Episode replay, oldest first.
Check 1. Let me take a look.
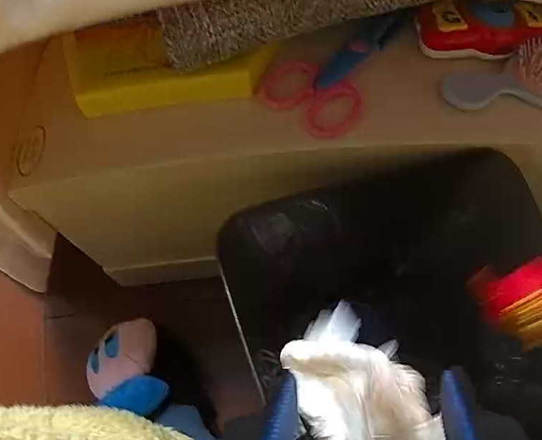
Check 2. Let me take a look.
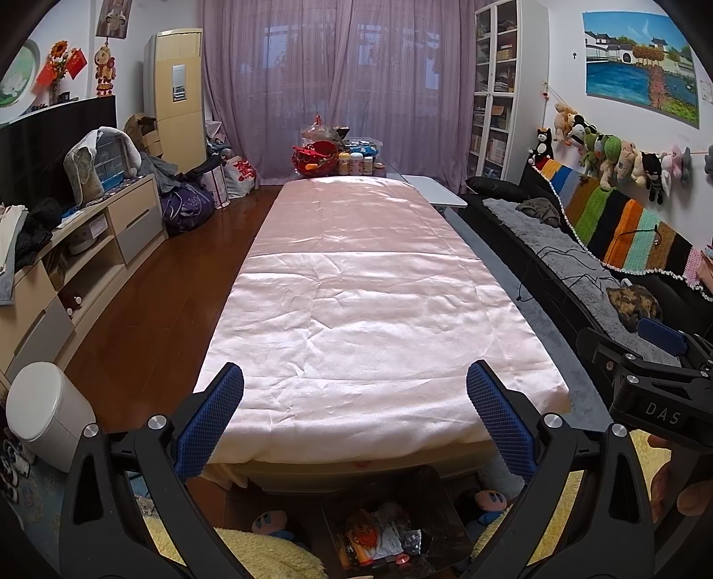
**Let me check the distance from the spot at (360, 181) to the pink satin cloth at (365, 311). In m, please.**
approximately 0.770 m

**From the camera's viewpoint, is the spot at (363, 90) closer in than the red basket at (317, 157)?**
nope

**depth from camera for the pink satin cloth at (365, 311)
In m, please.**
approximately 0.440 m

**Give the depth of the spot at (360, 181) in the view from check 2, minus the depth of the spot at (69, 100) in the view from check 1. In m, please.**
0.776 m

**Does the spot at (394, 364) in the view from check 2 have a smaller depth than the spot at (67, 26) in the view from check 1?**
nope

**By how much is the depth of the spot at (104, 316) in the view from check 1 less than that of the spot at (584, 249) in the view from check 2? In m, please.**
0.707 m

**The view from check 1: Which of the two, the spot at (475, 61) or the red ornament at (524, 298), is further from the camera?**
the spot at (475, 61)

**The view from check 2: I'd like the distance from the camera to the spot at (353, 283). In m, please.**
approximately 0.503 m

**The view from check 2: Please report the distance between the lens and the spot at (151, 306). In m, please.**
approximately 1.012 m

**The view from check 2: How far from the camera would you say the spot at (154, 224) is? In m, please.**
approximately 1.361 m

